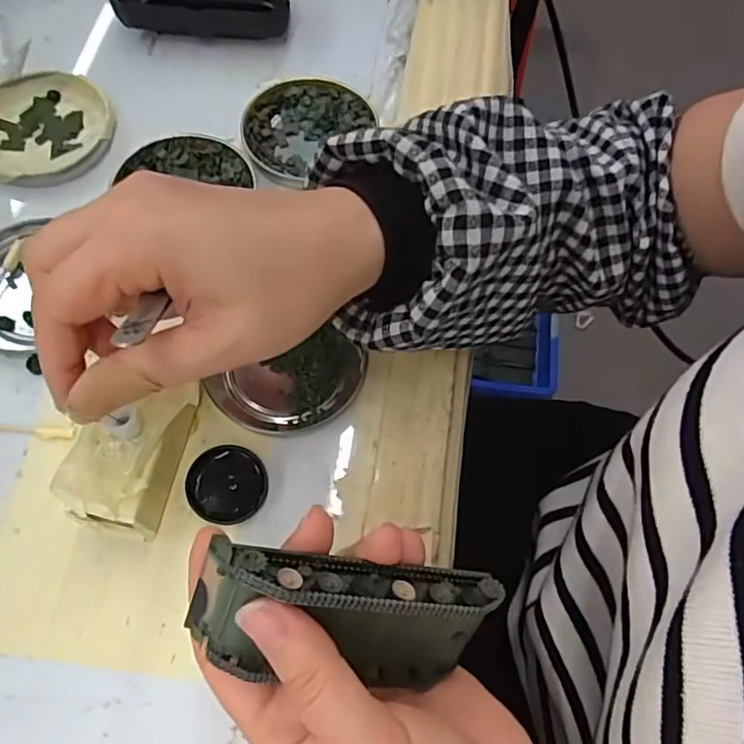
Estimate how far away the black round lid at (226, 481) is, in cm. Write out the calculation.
Opposite edges: (184, 484), (268, 484)
True span ≈ 3.8 cm
Span in pixels = 268 − 184 = 84 px
Focal length ≈ 590 px
Depth = focal length × true span ÷ span in pixels = 590 × 3.8 ÷ 84 = 26.7 cm
